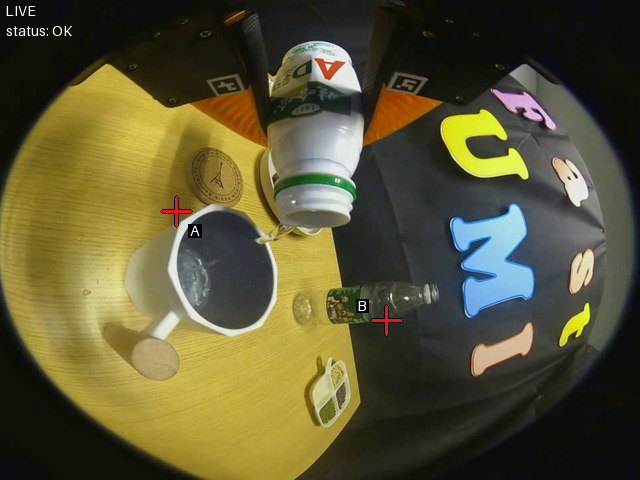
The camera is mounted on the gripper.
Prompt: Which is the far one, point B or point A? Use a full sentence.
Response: In terms of distance to the camera, between point B and point A the larger belongs to point B.

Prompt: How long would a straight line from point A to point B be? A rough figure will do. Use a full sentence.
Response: The 3D distance between point A and point B comes to 0.65 m.

